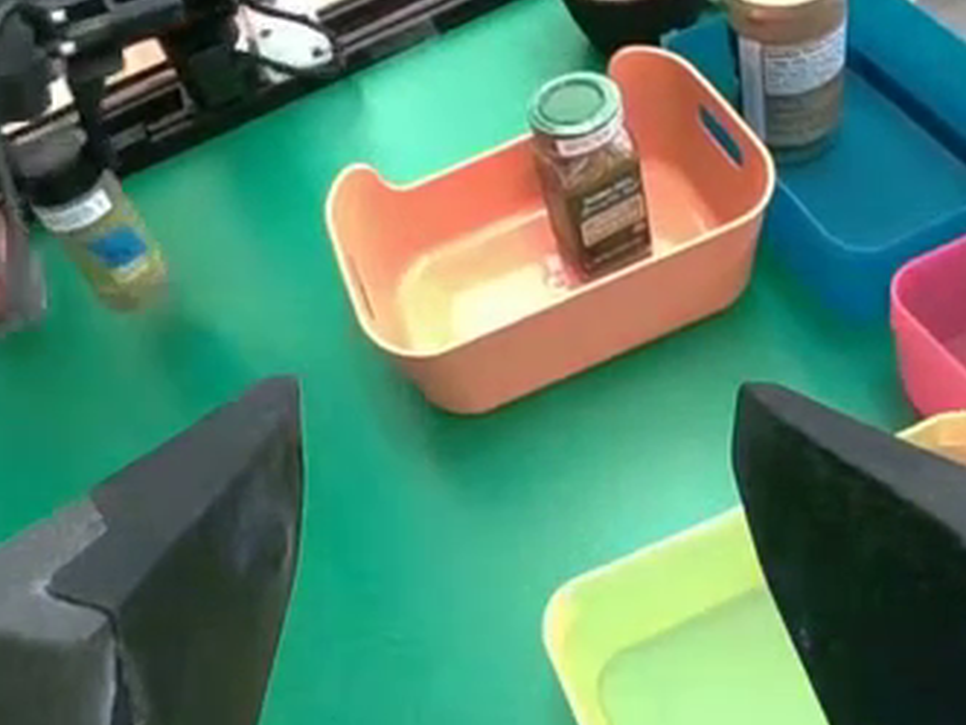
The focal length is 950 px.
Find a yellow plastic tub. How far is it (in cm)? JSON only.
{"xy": [673, 659], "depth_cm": 38.0}
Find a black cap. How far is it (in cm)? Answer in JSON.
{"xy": [59, 173], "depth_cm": 49.3}
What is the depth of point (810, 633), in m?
0.090
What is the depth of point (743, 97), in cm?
51.7
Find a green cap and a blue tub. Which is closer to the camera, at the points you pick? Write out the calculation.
Green cap: pixel (577, 103), depth: about 45.0 cm
Blue tub: pixel (958, 147), depth: about 50.1 cm
Compare the depths: 45.0 < 50.1
Closer: green cap
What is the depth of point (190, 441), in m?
0.086
